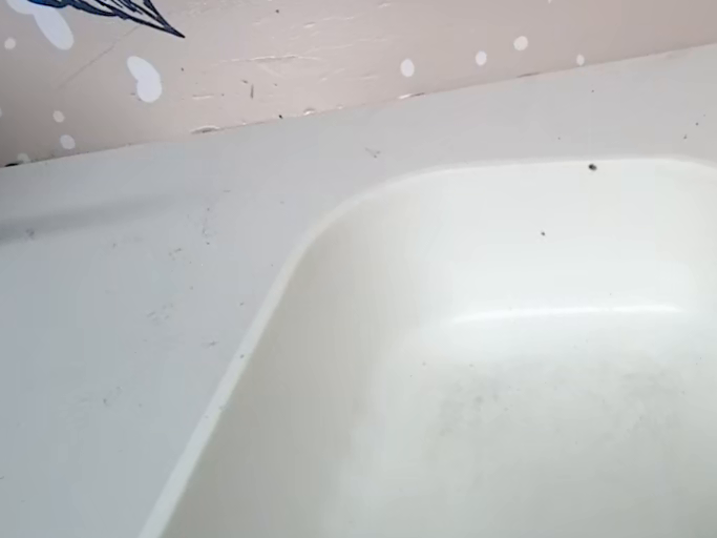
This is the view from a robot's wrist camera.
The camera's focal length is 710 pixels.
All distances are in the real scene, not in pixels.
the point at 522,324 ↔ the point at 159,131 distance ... 32.8 cm.
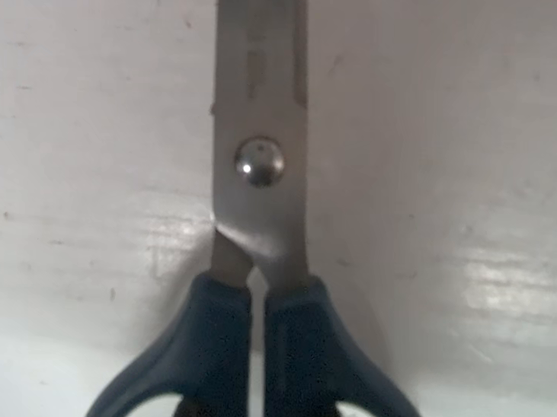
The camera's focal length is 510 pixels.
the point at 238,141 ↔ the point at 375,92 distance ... 2.6 cm.
